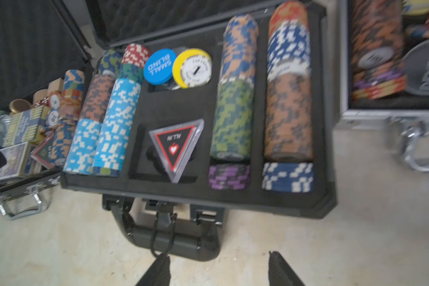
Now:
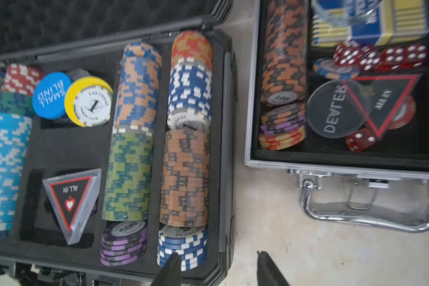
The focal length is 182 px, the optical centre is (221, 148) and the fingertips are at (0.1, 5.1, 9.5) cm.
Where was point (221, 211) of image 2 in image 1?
[327, 147]
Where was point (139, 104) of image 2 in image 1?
[245, 60]
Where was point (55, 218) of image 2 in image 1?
[157, 162]
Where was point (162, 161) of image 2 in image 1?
[265, 106]
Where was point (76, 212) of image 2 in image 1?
[179, 155]
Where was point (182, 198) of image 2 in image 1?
[294, 129]
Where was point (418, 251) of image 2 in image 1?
out of view
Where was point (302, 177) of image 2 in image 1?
[406, 124]
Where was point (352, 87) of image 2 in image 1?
out of view
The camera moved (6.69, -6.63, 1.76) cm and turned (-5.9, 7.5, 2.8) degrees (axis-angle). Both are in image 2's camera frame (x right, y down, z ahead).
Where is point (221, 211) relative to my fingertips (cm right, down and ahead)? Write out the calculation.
Match in image 1: (327, 147)
Lens distortion: small
Without the rotation = (327, 147) rotated by (5.9, -7.5, -2.8) degrees = (297, 124)
Disparity in y = 124 - 211 = -87 px
Pixels from centre = 124 - 148 = -24 px
Depth = (focal length · move down - pixels from centre · move ahead) / disparity = (182 · (-6.63) - (-24) · 1.76) / (-87) = (-1206.66 - (-42.24)) / (-87) = -1164.42 / (-87) = 13.4 cm
Right of the camera ≈ 0.0 cm
Down from the camera ≈ 4.3 cm
From the fingertips = (right, down, depth) - fingertips = (0.0, 4.3, 13.4) - (0.1, 5.1, 9.5) = (-0.1, -0.8, 3.9) cm
If I closed now, would that point be between the fingertips? no
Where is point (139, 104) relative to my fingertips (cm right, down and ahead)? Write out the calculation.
Match in image 1: (245, 60)
Lens distortion: small
Without the rotation = (245, 60) rotated by (5.9, -7.5, -2.8) degrees = (217, 36)
Disparity in x = 217 - 139 = 78 px
Pixels from centre = 217 - 221 = -4 px
Depth = (focal length · move right - pixels from centre · move ahead) / disparity = (182 · 6.69 - (-4) · 1.76) / 78 = (1217.58 - (-7.04)) / 78 = 1224.62 / 78 = 15.7 cm
Right of the camera ≈ -7.2 cm
Down from the camera ≈ -3.6 cm
From the fingertips = (right, down, depth) - fingertips = (-7.2, -3.6, 15.7) - (0.1, 5.1, 9.5) = (-7.3, -8.7, 6.2) cm
If I closed now, would that point be between the fingertips? no
